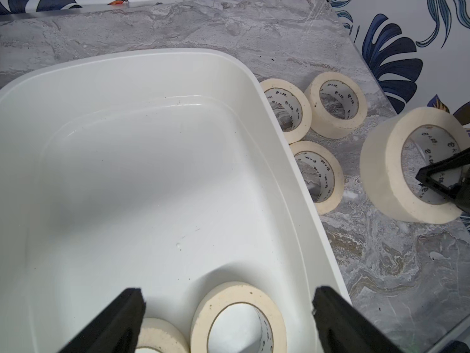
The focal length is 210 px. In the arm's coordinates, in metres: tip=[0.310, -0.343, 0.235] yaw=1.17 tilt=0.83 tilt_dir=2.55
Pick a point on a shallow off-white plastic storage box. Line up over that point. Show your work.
Shallow off-white plastic storage box: pixel (125, 182)
Going straight down, the gripper lands at: (196, 274)
Gap right in the image ≈ -0.108 m
Gap up in the image ≈ 0.116 m
Image right, in the arm's axes = (cos(yaw), sin(yaw)) = (cos(1.17), sin(1.17)) = (0.390, 0.921)
Image up, in the arm's axes = (-sin(yaw), cos(yaw)) = (-0.921, 0.390)
Move = gap right × image right + gap up × image up = -0.108 × (0.390, 0.921) + 0.116 × (-0.921, 0.390) = (-0.149, -0.054) m
Target = tip + move = (0.310, -0.343) + (-0.149, -0.054) = (0.161, -0.397) m
Distance to move = √((-0.149)² + (-0.054)²) = 0.158 m
Already lined up (within 0.02 m)? 0.158 ≥ 0.02, so no
